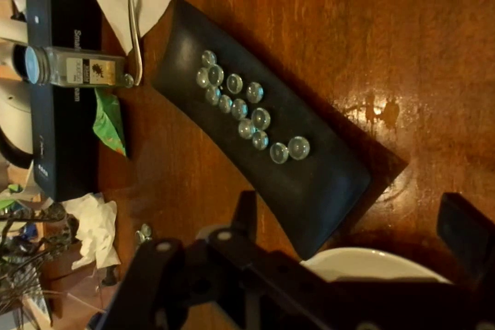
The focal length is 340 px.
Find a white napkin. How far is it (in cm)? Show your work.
Pixel: (94, 212)
Opposite edges: (88, 194), (98, 268)
Span in pixels = √((98 - 88)² + (268 - 194)²) = 75 px
Actual span ≈ 12.7 cm
Distance = focal length × actual span / span in pixels = 340 × 12.7 / 75 = 57.6 cm
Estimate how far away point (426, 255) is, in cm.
25.4
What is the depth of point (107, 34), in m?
0.486
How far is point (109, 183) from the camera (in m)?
0.560
